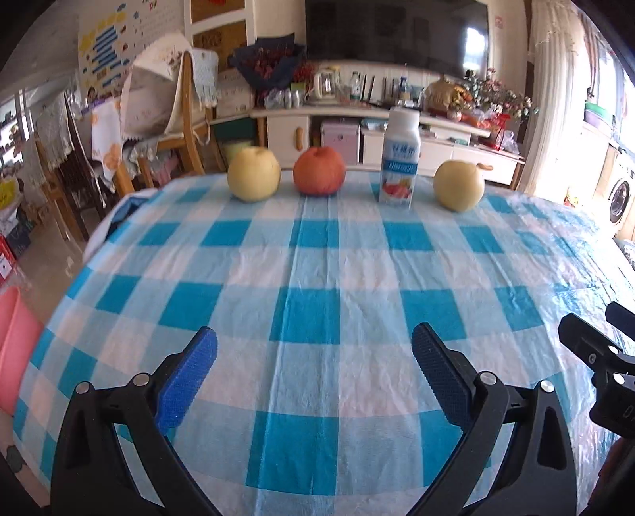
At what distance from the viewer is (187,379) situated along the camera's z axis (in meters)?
0.076

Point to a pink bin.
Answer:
(16, 349)

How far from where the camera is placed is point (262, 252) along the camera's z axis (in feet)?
0.834

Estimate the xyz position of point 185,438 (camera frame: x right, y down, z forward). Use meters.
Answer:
(-0.086, 0.121, 0.114)

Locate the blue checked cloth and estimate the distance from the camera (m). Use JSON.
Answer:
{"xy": [309, 278], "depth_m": 0.225}

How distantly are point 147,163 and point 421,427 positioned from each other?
66.02 inches

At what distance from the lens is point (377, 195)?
13.52 inches

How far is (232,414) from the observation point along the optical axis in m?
0.132

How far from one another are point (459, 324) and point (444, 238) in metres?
0.124

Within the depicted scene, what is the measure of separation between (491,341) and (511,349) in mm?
25

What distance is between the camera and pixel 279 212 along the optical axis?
12.38 inches

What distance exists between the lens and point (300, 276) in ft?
0.745

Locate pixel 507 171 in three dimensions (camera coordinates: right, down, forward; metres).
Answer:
(1.298, -0.586, 1.167)

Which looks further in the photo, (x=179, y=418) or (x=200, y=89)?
(x=200, y=89)

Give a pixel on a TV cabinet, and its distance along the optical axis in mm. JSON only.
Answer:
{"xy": [357, 135], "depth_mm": 1183}

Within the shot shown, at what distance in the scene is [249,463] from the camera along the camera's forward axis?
107 mm

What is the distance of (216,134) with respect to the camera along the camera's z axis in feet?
4.389

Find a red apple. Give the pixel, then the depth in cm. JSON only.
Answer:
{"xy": [319, 170], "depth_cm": 30.9}

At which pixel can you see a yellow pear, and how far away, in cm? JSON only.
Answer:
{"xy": [254, 173], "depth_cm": 30.0}

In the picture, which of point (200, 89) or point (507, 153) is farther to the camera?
point (507, 153)

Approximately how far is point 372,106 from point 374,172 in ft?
3.543

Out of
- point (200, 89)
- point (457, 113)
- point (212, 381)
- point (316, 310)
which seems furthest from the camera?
point (457, 113)
